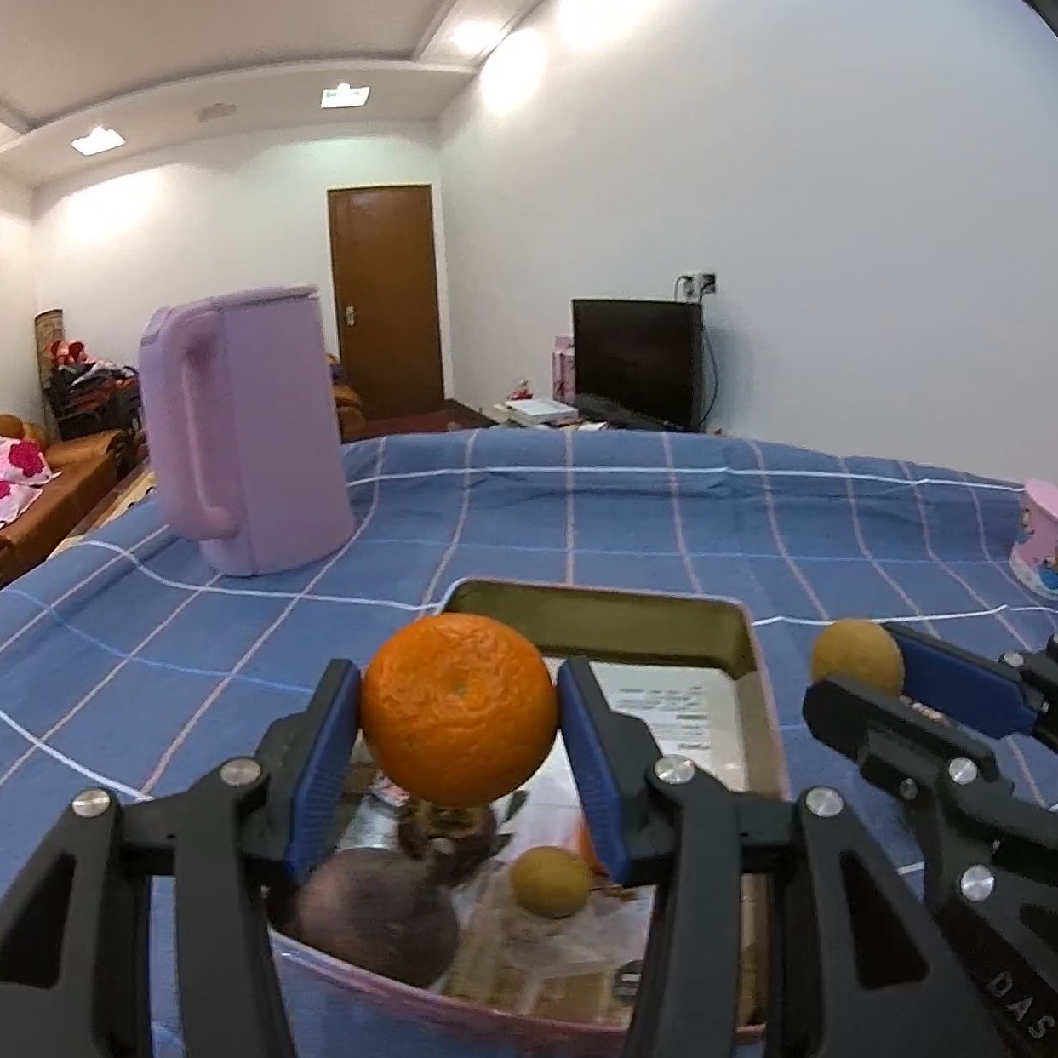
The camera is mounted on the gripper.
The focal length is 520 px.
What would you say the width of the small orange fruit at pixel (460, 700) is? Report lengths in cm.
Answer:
~4.2 centimetres
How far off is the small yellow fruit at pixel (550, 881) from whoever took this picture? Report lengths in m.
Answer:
~0.136 metres
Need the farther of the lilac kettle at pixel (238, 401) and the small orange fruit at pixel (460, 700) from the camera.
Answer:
the lilac kettle
